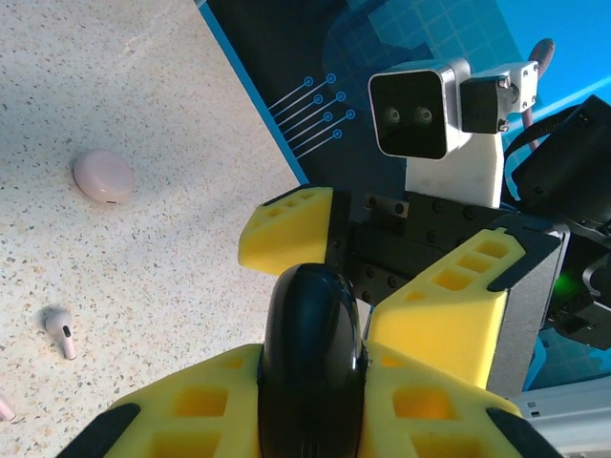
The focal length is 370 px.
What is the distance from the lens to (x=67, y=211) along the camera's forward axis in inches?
11.27

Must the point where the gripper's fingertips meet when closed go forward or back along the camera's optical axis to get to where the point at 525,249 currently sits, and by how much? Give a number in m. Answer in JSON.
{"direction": "forward", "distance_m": 0.032}

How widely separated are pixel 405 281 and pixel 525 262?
7.9cm

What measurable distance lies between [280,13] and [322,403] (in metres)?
0.737

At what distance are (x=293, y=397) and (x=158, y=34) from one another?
0.556 metres

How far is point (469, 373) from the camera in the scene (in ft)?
0.356

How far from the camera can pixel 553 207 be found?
19.9 cm

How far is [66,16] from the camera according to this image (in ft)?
1.219

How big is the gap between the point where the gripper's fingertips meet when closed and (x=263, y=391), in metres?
0.024

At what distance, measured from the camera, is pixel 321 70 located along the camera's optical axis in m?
0.677

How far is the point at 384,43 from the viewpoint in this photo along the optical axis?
63.1cm

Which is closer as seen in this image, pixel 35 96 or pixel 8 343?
pixel 8 343

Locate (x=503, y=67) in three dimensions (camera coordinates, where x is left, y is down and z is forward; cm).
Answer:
(-9.1, -7.4, 16.8)

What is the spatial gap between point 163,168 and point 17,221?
0.164 metres

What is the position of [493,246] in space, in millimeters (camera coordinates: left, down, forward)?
(-67, 7, 132)

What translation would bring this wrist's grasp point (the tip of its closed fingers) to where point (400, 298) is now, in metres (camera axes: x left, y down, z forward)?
(-0.028, -0.013, 0.020)

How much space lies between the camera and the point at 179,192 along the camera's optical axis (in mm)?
405

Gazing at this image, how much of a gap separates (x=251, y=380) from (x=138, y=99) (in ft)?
1.368

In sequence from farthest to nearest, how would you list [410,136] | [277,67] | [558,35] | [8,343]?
[277,67], [558,35], [8,343], [410,136]

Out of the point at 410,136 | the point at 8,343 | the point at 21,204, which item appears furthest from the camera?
the point at 21,204

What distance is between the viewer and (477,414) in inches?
2.53

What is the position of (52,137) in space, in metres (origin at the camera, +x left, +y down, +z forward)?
(0.208, -0.074, 0.302)

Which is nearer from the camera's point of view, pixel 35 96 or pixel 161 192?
pixel 35 96

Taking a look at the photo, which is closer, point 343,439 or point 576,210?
point 343,439

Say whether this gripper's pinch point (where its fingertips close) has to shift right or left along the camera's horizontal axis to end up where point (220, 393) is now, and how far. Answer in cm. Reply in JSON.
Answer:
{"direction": "left", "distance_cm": 1.7}

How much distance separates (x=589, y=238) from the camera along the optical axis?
8.00 inches

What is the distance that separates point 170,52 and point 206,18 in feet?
0.779
